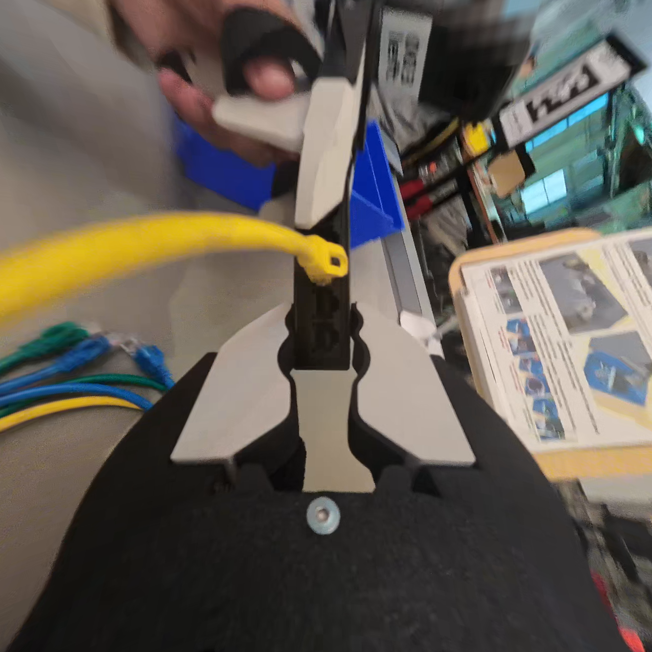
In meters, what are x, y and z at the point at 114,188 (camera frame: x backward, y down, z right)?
(-0.231, -0.116, -0.178)

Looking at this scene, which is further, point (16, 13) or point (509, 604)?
point (16, 13)

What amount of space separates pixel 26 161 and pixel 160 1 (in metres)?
0.146

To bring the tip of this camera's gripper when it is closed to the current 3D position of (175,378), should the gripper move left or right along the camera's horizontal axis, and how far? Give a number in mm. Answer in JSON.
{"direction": "left", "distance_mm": 121}

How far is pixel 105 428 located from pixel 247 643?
0.201m

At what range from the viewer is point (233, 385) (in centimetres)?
8.1

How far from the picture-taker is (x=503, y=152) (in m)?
0.854

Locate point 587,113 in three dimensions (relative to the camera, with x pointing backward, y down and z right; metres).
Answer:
(-4.856, -3.777, 4.645)

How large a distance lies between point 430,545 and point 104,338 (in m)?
0.221

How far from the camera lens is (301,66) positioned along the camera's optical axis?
121 mm

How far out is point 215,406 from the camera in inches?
2.93

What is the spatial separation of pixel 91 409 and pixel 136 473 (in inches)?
6.58

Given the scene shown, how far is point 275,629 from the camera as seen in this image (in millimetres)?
38

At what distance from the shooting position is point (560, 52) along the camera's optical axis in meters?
4.384

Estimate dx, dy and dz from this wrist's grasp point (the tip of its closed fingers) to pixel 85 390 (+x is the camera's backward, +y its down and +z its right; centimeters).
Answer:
(-3.0, 5.0, -15.2)

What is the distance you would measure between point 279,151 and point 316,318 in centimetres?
13.1

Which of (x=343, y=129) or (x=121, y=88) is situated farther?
(x=121, y=88)

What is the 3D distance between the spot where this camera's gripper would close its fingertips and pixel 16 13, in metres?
0.348

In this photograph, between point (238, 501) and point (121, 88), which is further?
point (121, 88)

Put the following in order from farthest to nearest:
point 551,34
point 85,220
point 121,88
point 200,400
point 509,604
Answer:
point 551,34
point 121,88
point 85,220
point 200,400
point 509,604

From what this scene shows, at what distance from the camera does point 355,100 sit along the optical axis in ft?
0.357

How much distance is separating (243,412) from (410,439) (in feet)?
0.141

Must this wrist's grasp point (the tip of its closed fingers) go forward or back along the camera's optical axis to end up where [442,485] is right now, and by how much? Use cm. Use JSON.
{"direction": "back", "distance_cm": 8.6}

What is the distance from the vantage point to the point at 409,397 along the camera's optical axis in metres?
0.078

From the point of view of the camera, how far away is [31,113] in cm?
20.4

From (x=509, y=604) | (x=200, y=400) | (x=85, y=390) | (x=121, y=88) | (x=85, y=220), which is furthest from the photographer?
(x=121, y=88)

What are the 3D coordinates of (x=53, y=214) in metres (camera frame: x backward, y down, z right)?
(-0.196, -0.080, -0.196)
